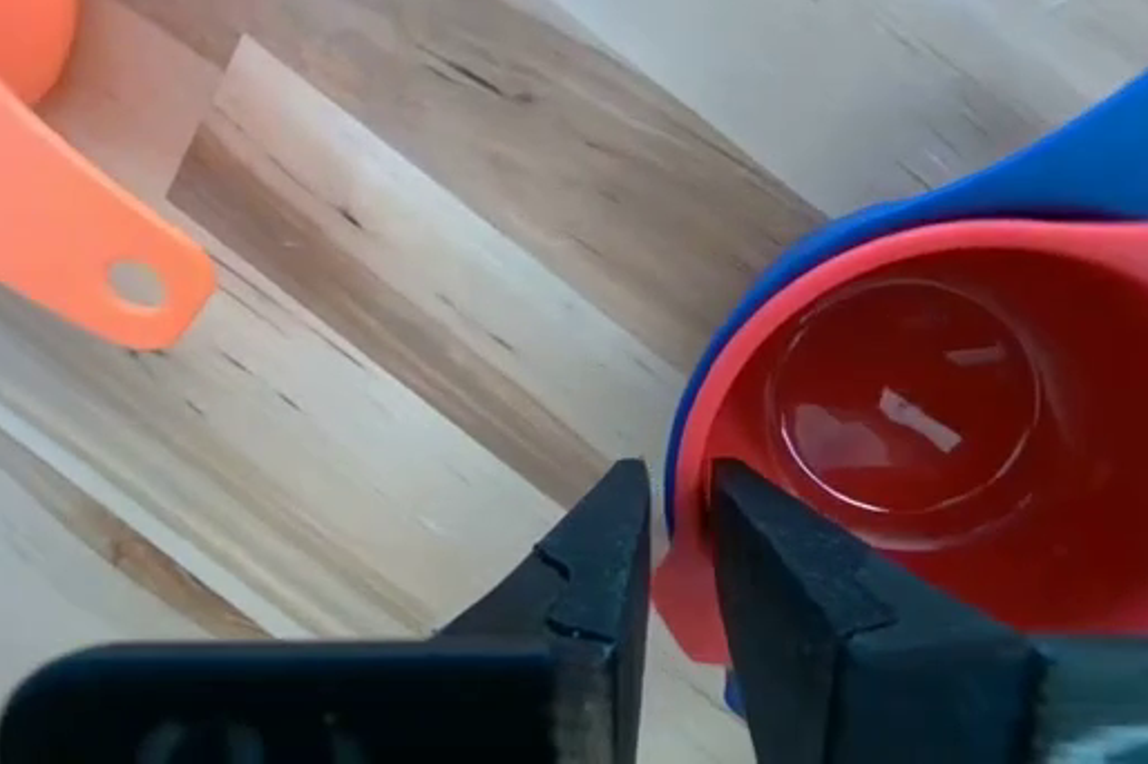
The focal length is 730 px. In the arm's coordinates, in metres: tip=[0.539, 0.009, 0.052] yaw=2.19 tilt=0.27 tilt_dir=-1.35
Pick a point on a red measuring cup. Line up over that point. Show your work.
Red measuring cup: pixel (939, 418)
Going straight down, the gripper lands at: (686, 487)
Offset right in the image ≈ 0.041 m
Offset up in the image ≈ 0.002 m
Image right, in the arm's axes = (cos(yaw), sin(yaw)) = (cos(2.19), sin(2.19)) = (-0.580, 0.814)
Image up, in the arm's axes = (-sin(yaw), cos(yaw)) = (-0.814, -0.580)
Move = offset right * image right + offset up * image up = 0.041 * (-0.580, 0.814) + 0.002 * (-0.814, -0.580) = (-0.025, 0.032) m
Goal = tip + move = (0.539, 0.009) + (-0.025, 0.032) = (0.514, 0.041) m
Distance to move = sqrt((-0.025)^2 + 0.032^2) = 0.041 m
Lined up before the move (within 0.02 m)? 0.041 >= 0.02, so no
